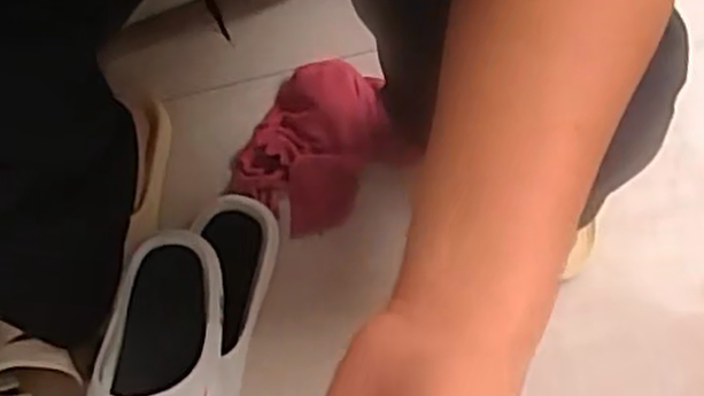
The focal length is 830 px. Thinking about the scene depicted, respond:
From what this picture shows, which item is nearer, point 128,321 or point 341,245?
point 128,321

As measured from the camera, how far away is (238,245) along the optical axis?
0.76m

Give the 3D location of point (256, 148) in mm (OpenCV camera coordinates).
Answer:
(-94, -49, 803)

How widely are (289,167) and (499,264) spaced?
54.3cm

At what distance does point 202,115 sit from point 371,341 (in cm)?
57.6

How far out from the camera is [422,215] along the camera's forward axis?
0.30 m

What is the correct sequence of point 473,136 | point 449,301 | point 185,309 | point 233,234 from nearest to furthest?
point 449,301 → point 473,136 → point 185,309 → point 233,234

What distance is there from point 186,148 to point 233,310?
177 mm

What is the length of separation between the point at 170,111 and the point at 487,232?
0.59 metres

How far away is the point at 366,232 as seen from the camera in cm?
81.8

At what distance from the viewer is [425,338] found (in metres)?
0.26

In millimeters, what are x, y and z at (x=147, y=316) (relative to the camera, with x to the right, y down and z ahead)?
(-171, 98, 691)

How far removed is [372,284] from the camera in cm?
80.3

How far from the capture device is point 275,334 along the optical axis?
0.81 metres

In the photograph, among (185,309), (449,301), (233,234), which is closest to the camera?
(449,301)

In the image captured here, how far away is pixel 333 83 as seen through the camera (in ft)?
2.59

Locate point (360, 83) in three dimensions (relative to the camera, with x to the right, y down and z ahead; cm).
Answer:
(0.7, -11.1, 79.2)

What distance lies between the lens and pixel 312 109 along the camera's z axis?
78.7 cm

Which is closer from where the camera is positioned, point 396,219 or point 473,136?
point 473,136

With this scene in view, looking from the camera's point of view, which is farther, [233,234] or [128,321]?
[233,234]

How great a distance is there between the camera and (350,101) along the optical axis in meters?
0.79

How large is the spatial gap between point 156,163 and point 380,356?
1.856 feet
